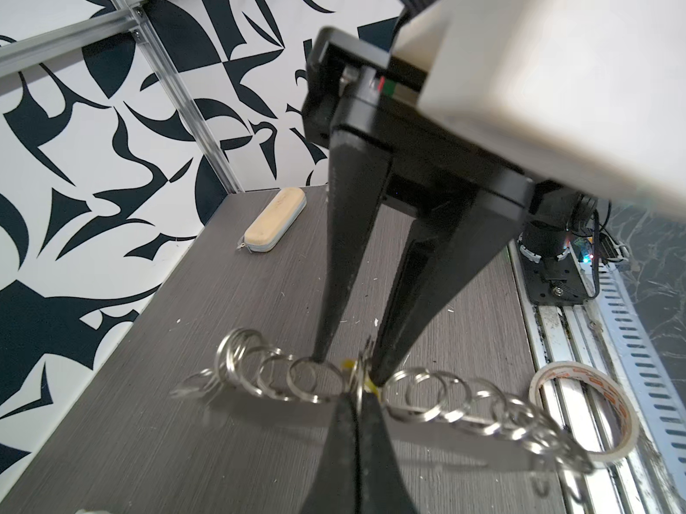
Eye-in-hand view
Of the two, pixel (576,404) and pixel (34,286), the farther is pixel (34,286).
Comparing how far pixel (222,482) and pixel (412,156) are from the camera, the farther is pixel (222,482).
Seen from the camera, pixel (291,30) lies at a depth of 0.59 m.
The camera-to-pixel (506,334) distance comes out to 0.39 m.
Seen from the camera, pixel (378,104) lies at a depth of 0.09 m.
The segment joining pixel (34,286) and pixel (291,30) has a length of 0.64 m.
